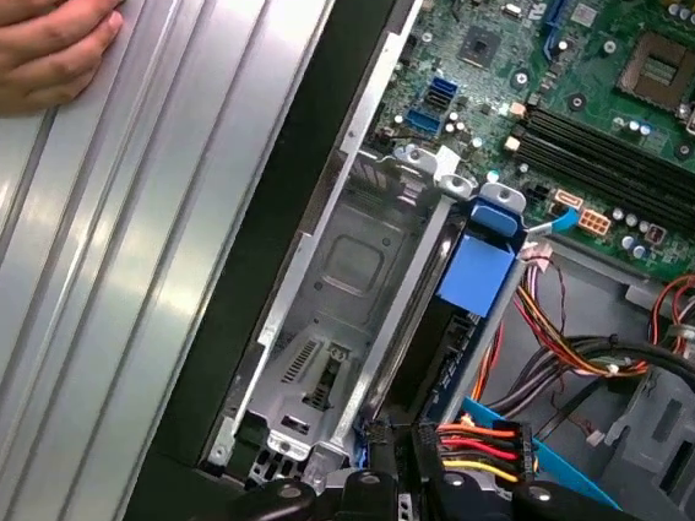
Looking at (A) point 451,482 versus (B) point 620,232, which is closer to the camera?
(A) point 451,482

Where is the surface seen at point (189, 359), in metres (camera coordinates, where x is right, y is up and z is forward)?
(-0.057, -0.036, 0.178)

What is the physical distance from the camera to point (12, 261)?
0.37 m

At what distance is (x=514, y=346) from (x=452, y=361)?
0.525 ft

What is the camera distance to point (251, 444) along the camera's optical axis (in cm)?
18.6

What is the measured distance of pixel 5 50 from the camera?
12.10 inches

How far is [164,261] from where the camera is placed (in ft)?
1.18

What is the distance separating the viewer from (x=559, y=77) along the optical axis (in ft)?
1.01

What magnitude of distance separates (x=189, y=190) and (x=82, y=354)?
0.15m

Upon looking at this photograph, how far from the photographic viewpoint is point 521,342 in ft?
1.09

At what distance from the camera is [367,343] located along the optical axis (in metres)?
0.34

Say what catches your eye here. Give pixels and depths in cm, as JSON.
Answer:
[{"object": "disk", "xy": [476, 275], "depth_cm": 18.4}]

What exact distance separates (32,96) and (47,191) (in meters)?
0.07

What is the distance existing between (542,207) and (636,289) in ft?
0.28

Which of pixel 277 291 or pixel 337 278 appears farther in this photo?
pixel 337 278

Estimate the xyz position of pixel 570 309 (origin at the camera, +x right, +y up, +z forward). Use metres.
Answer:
(0.155, -0.034, 0.330)

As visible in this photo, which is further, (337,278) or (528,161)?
(337,278)

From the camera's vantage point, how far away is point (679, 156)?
30.4 centimetres
